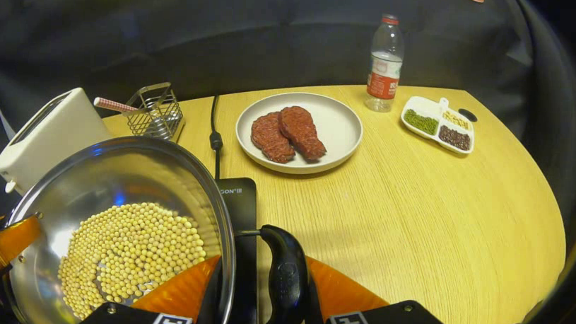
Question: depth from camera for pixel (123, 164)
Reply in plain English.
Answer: That's 189 mm.

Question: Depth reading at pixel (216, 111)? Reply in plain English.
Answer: About 463 mm.

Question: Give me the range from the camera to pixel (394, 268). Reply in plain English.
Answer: I'd estimate 218 mm.

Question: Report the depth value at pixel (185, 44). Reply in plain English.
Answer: I'd estimate 399 mm.

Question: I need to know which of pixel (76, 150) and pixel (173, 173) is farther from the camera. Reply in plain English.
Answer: I'd go with pixel (76, 150).

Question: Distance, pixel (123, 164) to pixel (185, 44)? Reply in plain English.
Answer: It's about 370 mm.

